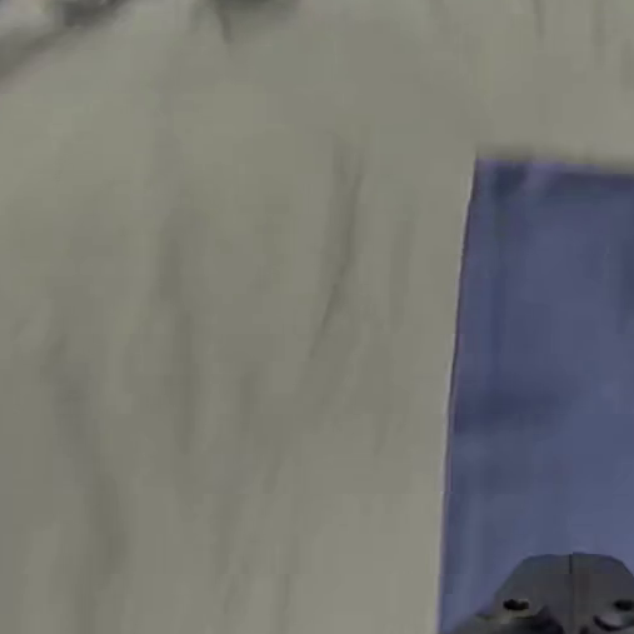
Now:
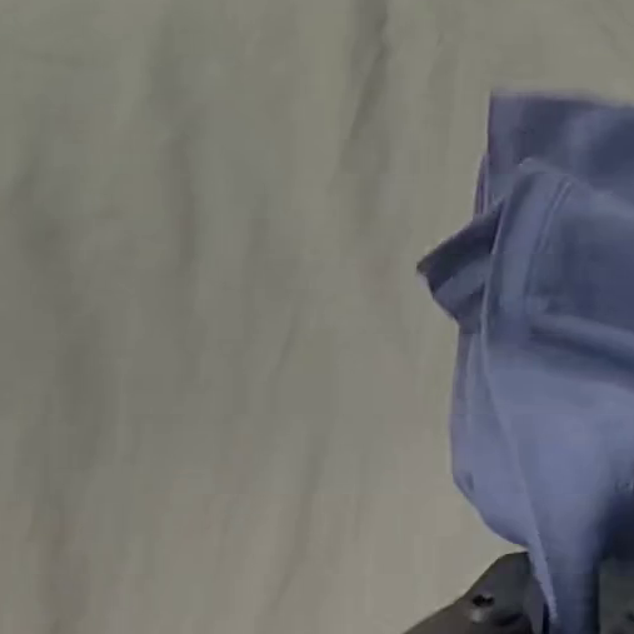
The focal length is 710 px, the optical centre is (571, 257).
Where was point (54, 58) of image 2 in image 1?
[73, 239]
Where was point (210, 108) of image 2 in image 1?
[208, 288]
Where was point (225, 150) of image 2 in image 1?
[222, 324]
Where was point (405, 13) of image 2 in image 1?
[371, 202]
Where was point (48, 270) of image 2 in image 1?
[75, 421]
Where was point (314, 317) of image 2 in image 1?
[295, 460]
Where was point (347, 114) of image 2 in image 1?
[322, 293]
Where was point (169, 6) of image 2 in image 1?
[171, 197]
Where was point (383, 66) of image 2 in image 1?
[352, 250]
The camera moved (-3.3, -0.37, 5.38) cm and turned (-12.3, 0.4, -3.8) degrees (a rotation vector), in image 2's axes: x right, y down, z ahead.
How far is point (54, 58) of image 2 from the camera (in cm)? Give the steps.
Match in image 1: (73, 239)
Lens distortion: too large to triangulate
Depth by eye ~ 31.1 cm
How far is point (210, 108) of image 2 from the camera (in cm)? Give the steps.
Match in image 1: (208, 288)
Lens distortion: too large to triangulate
Depth by eye ~ 29.3 cm
